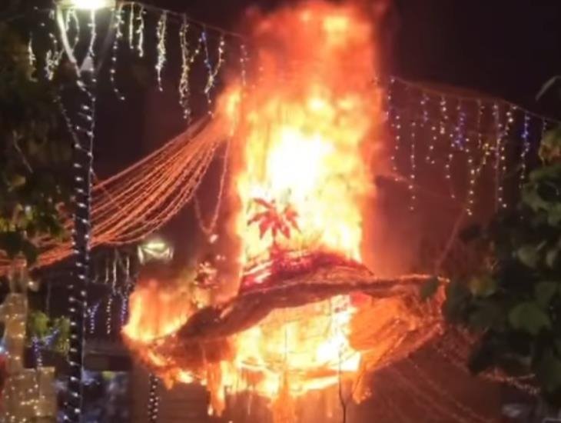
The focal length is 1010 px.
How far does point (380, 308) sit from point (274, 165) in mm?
3017

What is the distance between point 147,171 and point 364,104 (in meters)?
3.54

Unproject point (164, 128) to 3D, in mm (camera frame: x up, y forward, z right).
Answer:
(1586, 19391, -2221)

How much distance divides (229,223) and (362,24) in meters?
3.94

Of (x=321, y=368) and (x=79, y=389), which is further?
(x=321, y=368)

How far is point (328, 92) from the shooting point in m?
15.5

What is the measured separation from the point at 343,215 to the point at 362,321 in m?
2.10

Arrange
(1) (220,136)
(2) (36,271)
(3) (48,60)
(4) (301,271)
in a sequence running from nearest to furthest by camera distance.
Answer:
(3) (48,60) → (4) (301,271) → (1) (220,136) → (2) (36,271)

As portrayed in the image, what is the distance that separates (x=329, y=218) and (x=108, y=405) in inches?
437

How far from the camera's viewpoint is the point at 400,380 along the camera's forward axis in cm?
1638

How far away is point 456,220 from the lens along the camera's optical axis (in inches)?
665

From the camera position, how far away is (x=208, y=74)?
1767cm

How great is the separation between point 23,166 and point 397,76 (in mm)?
11747

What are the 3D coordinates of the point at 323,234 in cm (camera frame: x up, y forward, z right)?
(-33, 1449, 62)

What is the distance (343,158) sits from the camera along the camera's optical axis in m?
15.6

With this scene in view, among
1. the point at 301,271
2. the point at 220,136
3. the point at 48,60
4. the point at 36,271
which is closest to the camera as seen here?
the point at 48,60

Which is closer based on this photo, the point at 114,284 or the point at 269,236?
the point at 269,236

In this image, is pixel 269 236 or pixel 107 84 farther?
pixel 107 84

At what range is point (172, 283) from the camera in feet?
51.9

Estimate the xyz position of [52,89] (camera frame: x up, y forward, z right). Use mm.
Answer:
(789, 6539, -1475)

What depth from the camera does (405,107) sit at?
54.4ft

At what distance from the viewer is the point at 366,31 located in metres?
16.6

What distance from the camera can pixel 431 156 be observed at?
16859mm
